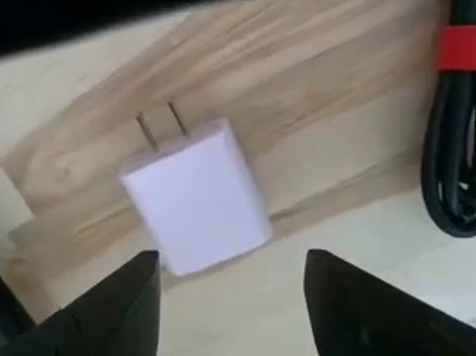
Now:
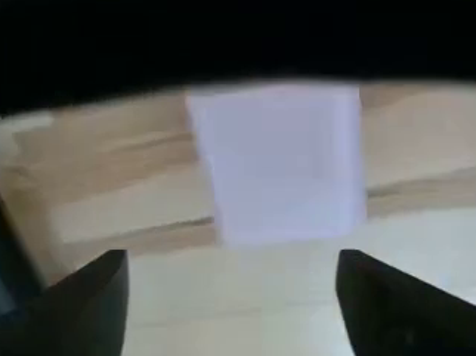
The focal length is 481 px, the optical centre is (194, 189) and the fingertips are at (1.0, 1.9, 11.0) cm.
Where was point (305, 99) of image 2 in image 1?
[203, 154]
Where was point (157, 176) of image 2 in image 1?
[114, 243]
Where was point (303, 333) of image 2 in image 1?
[251, 349]
